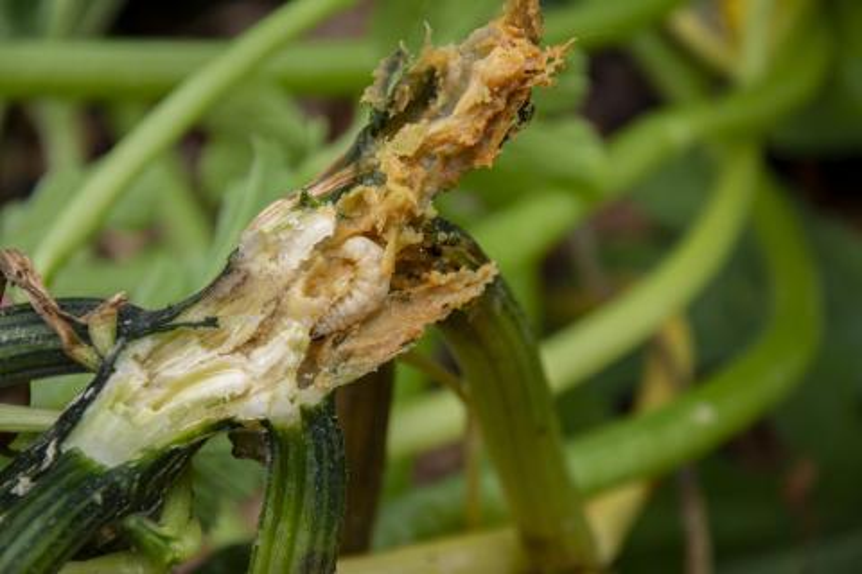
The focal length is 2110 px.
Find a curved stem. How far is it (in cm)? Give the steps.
Position in the image: (613, 316)
Opposite edges: (390, 452), (753, 183)
Size in the image = sqrt((753 - 390)^2 + (452 - 183)^2) = 452 px
True size ≈ 15.4 cm
Distance from the camera = focal length * true size / size in the image = 2110 * 15.4 / 452 = 71.9 cm
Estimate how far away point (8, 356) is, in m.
0.41
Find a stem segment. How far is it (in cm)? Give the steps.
Position in the image: (521, 427)
Opposite edges: (482, 295), (568, 567)
Size in the image = sqrt((568 - 482)^2 + (567 - 295)^2) = 285 px
True size ≈ 6.6 cm
Distance from the camera = focal length * true size / size in the image = 2110 * 6.6 / 285 = 48.9 cm
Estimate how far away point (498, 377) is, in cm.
46.5
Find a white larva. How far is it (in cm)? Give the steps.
Position in the image: (360, 286)
Opposite edges: (327, 334), (376, 244)
Size in the image = sqrt((376 - 327)^2 + (334 - 244)^2) = 102 px
True size ≈ 2.0 cm
Distance from the camera = focal length * true size / size in the image = 2110 * 2.0 / 102 = 41.4 cm
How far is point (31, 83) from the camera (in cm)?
71.0
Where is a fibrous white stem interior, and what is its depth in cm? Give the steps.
Position in the image: (237, 339)
Opposite edges: (94, 458), (367, 239)
Size in the image = sqrt((367 - 94)^2 + (458 - 239)^2) = 350 px
True size ≈ 6.7 cm
Distance from the camera = focal length * true size / size in the image = 2110 * 6.7 / 350 = 40.4 cm
